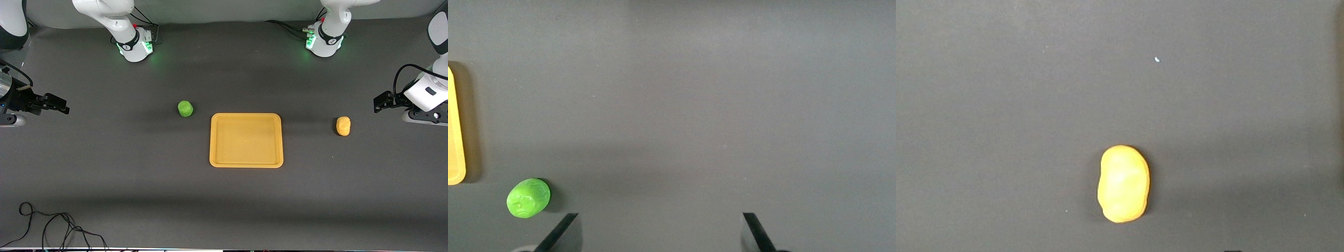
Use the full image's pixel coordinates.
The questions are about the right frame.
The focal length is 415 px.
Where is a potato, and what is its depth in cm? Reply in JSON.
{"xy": [1123, 184], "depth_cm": 47.8}
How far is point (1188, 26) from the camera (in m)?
0.492
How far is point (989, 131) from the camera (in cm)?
52.1
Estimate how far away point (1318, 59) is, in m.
0.493
